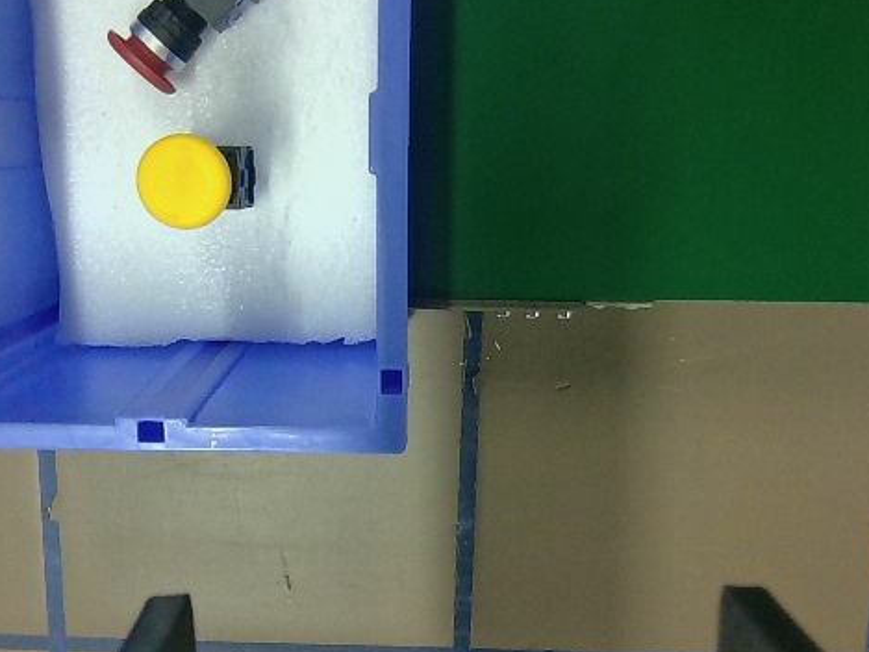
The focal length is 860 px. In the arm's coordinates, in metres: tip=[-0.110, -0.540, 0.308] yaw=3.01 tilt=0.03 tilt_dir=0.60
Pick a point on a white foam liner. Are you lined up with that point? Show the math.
White foam liner: pixel (323, 256)
Spot straight below the gripper: (421, 333)
Error right in the picture ≈ -0.048 m
Error up in the picture ≈ 0.046 m
Picture right, in the arm's axes = (cos(yaw), sin(yaw)) = (cos(3.01), sin(3.01)) = (-0.991, 0.131)
Picture up, in the arm's axes = (-sin(yaw), cos(yaw)) = (-0.131, -0.991)
Move = error right × picture right + error up × picture up = -0.048 × (-0.991, 0.131) + 0.046 × (-0.131, -0.991) = (0.042, -0.052) m
New position = tip + move = (-0.110, -0.540) + (0.042, -0.052) = (-0.068, -0.592) m
Distance to move = √(0.042² + (-0.052)²) = 0.067 m
Lined up (within 0.02 m)? 0.067 ≥ 0.02, so no
